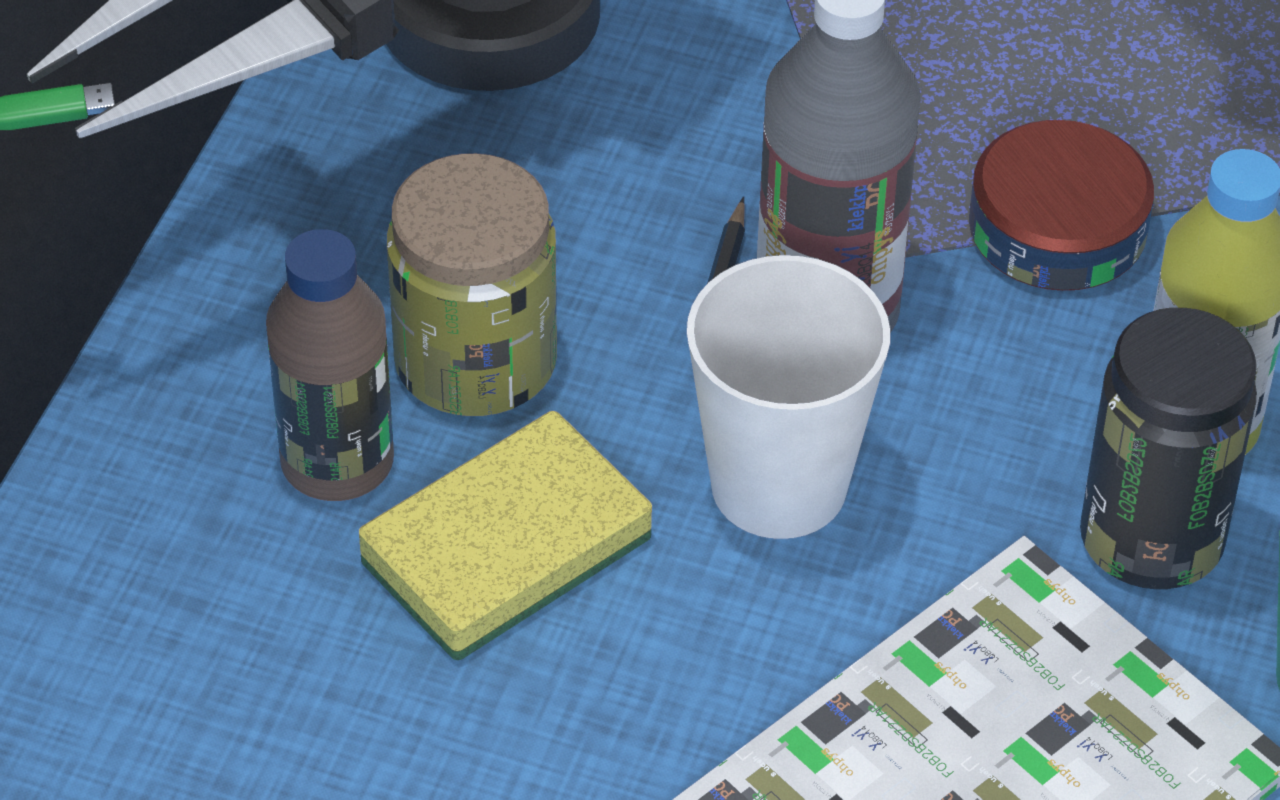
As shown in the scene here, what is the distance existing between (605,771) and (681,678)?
0.192 ft

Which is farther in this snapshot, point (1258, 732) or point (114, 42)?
point (114, 42)

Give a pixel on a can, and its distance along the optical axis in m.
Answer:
(1061, 205), 1.748 m

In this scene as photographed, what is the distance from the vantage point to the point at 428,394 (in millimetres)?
1701

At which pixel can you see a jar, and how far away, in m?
[1169,448], 1.570 m

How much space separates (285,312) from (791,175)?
23.2 cm

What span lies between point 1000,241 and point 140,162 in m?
0.489

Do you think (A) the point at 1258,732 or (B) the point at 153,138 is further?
(B) the point at 153,138

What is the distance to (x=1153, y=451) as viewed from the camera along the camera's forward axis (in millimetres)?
1575

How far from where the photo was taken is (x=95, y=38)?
5.285 feet

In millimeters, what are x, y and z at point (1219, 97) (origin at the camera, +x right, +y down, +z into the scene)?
(285, -149, 1843)

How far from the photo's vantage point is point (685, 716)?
1606 mm

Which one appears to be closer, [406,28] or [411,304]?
[411,304]

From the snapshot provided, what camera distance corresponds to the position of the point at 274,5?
6.918 ft

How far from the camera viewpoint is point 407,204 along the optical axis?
1653mm

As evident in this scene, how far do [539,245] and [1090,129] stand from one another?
0.296 meters

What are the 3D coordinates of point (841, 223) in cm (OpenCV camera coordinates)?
(9.0, -7.8, 166.5)

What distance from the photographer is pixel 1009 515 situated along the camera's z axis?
1.678 m

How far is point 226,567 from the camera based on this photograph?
1655 mm
